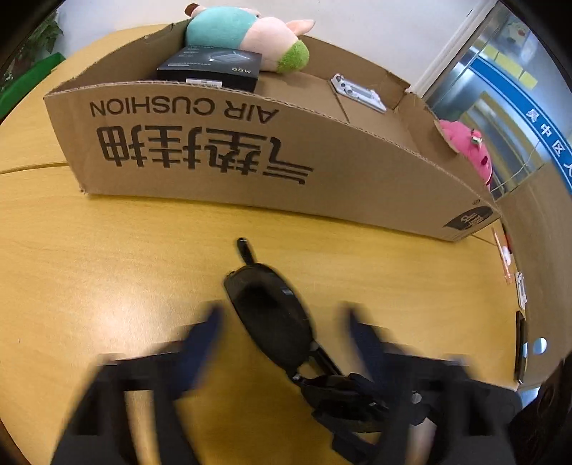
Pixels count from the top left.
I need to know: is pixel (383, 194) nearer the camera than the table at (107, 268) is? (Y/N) N
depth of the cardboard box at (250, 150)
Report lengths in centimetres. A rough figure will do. 11 cm
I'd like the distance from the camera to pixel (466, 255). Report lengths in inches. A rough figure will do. 10 in
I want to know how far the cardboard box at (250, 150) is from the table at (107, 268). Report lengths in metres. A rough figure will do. 0.11 m
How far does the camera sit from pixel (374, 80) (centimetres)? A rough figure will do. 32 cm
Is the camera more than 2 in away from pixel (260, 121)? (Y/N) Y
